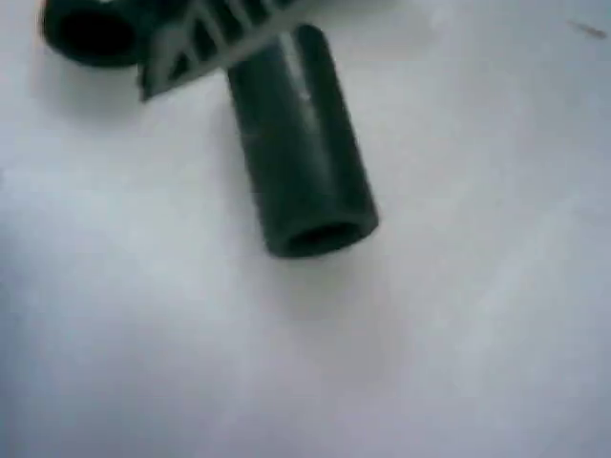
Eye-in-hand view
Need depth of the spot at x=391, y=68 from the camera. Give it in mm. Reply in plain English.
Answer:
Roughly 165 millimetres.
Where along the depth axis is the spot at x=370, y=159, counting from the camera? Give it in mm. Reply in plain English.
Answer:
Around 174 millimetres.
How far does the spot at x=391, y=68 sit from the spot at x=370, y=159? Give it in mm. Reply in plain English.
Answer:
35 millimetres
